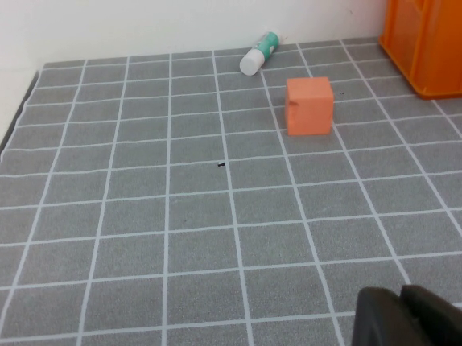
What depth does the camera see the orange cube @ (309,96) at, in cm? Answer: 41.2 cm, roughly.
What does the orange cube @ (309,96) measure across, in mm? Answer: Approximately 39 mm.
